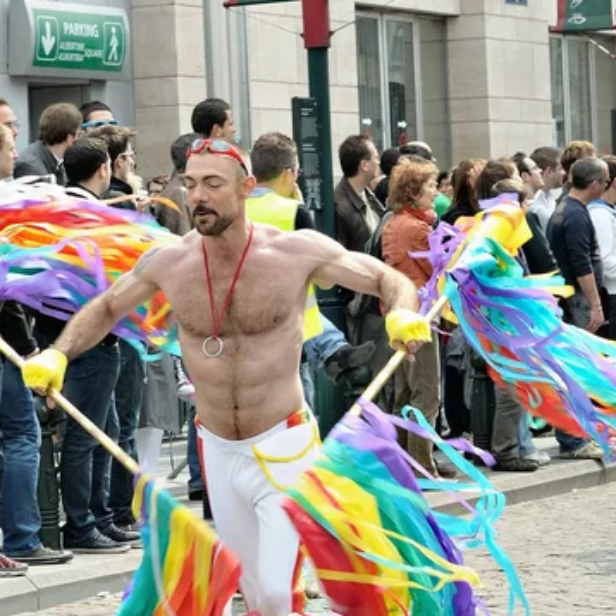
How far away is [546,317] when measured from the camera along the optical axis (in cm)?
869

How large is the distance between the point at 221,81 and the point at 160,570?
56.6 ft

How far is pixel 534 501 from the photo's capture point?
14.9 metres

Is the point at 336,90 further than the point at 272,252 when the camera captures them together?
Yes

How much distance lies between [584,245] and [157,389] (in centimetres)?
406

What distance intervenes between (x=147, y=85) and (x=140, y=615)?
1652 centimetres

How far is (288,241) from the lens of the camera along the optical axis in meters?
7.68

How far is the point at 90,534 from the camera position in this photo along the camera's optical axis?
12.3 metres

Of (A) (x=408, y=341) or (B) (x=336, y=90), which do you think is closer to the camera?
(A) (x=408, y=341)

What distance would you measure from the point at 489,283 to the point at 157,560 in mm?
1886

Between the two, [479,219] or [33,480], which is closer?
[479,219]

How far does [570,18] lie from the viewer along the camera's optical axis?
24.6m

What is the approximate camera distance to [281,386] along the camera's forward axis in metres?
7.58

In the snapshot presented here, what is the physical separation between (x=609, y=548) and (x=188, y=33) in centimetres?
1231

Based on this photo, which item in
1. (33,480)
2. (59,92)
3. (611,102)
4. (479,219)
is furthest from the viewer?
(611,102)

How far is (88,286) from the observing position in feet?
30.4

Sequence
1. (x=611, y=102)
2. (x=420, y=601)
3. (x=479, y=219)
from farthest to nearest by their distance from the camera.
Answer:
(x=611, y=102) → (x=479, y=219) → (x=420, y=601)

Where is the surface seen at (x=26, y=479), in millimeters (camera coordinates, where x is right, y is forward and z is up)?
(-1386, 11559, -843)

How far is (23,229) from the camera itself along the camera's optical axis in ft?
30.5

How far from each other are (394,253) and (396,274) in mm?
5902

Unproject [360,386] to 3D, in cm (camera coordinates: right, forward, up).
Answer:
(27, 1232, -41)

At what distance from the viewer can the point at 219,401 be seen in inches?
299

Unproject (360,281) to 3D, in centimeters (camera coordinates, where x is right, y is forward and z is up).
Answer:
(17, 770, 9)
